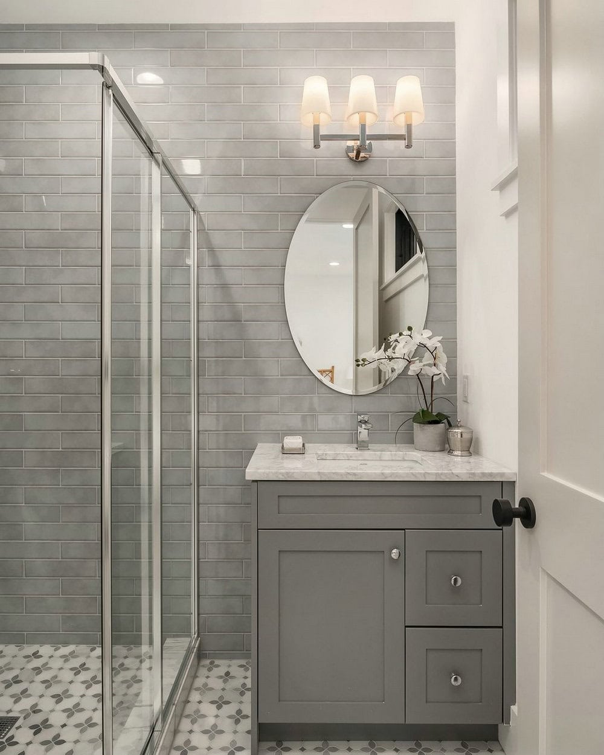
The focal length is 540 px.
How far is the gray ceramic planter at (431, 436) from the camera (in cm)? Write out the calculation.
Endpoints: (413, 437), (446, 437)
Physical size: about 13.4 cm
Apparent size = 446 - 413 = 33 px
Distance from the camera = focal length * physical size / apparent size = 540 * 13.4 / 33 = 219.3 cm
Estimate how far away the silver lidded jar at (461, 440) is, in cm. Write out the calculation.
Endpoints: (458, 421), (458, 456)
Physical size: about 13.3 cm
Apparent size = 456 - 421 = 35 px
Distance from the camera = focal length * physical size / apparent size = 540 * 13.3 / 35 = 205.2 cm
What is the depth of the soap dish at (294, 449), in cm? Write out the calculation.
Endpoints: (281, 450), (305, 448)
Physical size: about 9.4 cm
Apparent size = sqrt((305 - 281)^2 + (450 - 448)^2) = 24 px
Distance from the camera = focal length * physical size / apparent size = 540 * 9.4 / 24 = 211.5 cm
